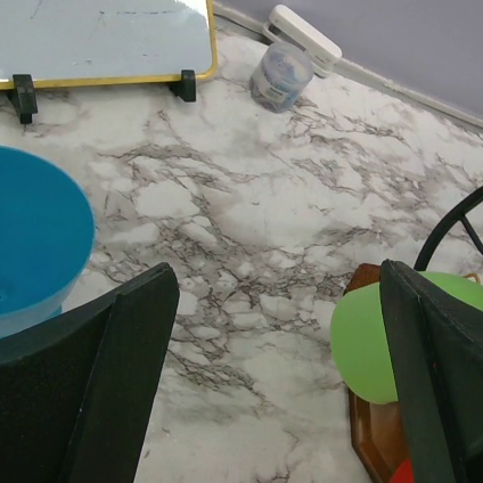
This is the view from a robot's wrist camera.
Query: Distance from the jaw tips to the blue cup along the approach axis?
1: 7.6cm 2: 14.6cm
Result: 1
Query: Would you say the blue cup is left or right of the gripper?
1: right 2: left
Result: 2
